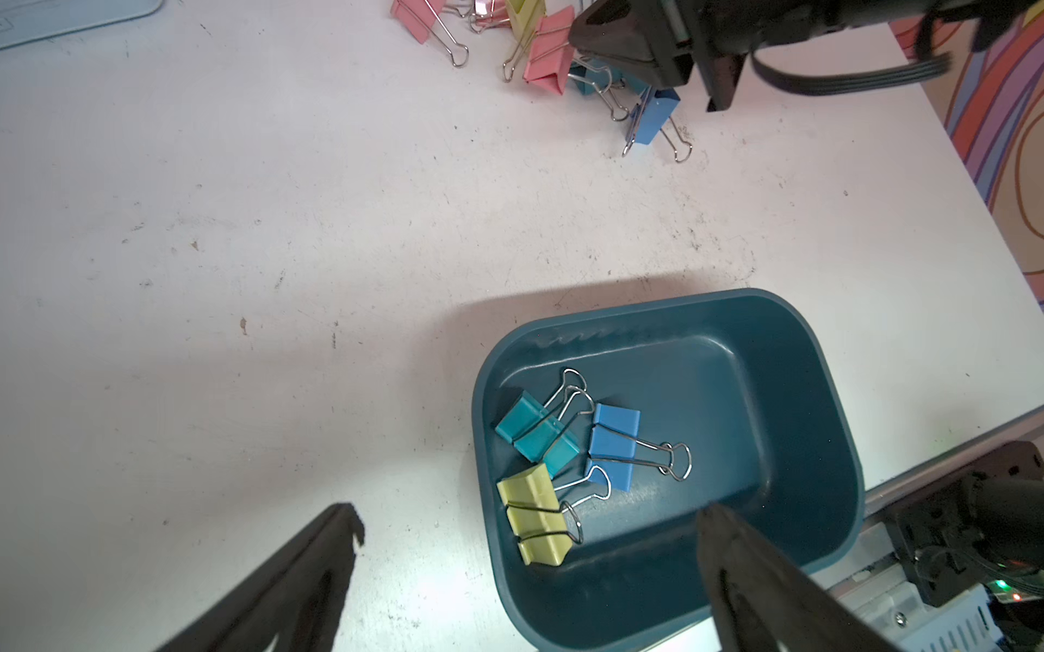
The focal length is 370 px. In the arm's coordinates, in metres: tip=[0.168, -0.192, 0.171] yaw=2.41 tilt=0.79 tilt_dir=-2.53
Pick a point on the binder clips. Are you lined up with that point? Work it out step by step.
Binder clips: at (536, 432)
Spot straight below the gripper: (480, 482)
Offset right in the picture ≈ 0.042 m
Offset up in the picture ≈ 0.023 m
Picture right, in the arm's axes = (cos(yaw), sin(yaw)) = (cos(2.41), sin(2.41)) = (-0.744, 0.668)
Picture up, in the arm's axes = (-sin(yaw), cos(yaw)) = (-0.668, -0.744)
Move = offset right * picture right + offset up * picture up = 0.042 * (-0.744, 0.668) + 0.023 * (-0.668, -0.744) = (-0.047, 0.011) m
Target = tip + move = (0.168, -0.192) + (-0.047, 0.011) = (0.121, -0.181) m
Distance to move = sqrt((-0.047)^2 + 0.011^2) = 0.048 m
Lined up (within 0.02 m)? 0.048 >= 0.02, so no
